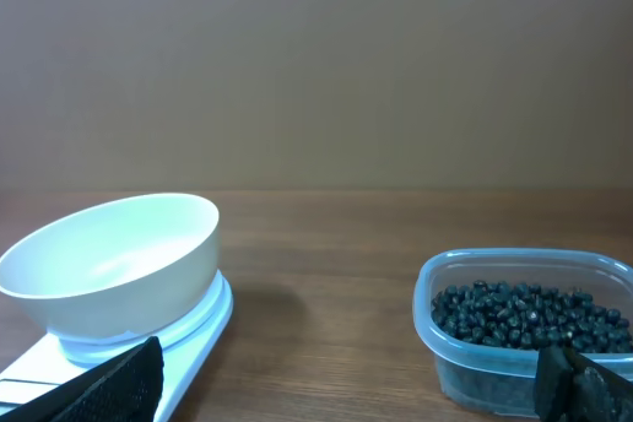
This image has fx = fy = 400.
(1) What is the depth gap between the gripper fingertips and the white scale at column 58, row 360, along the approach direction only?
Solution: 16.7 centimetres along the approach axis.
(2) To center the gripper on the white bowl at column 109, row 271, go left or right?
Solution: I'd say left.
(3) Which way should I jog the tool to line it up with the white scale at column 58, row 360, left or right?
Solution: Should be left.
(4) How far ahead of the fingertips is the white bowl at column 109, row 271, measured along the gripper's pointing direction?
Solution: 25.5 centimetres or so.
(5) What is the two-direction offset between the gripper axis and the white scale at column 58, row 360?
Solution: It's 24.0 centimetres left and 16.2 centimetres down in the gripper's frame.
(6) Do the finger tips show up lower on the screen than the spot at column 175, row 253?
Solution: Yes.
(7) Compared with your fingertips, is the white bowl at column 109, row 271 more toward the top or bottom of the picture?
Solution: The white bowl at column 109, row 271 is closer to the top edge than the fingertips.
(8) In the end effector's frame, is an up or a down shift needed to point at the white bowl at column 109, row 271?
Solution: In the tool frame, pointing straight at the white bowl at column 109, row 271 requires the gripper to move down.
